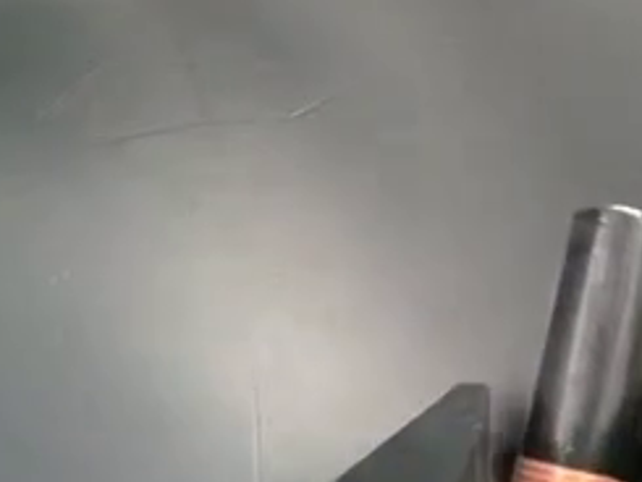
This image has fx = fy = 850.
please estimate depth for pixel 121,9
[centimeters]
From the viewpoint of this photo, pixel 121,9 is 13.6 centimeters away.
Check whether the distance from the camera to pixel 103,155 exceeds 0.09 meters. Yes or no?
yes
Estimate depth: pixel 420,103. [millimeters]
The range from the camera to pixel 420,103 is 113 millimeters.
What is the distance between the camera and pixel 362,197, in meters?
Relative to the camera, pixel 362,197 sits at a depth of 0.114 meters.
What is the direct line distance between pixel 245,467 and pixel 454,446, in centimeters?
A string stretched from pixel 245,467 to pixel 454,446 would measure 3.8 centimeters.
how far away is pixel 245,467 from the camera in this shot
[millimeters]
Seen from the camera, pixel 245,467 lies at a depth of 112 millimeters.
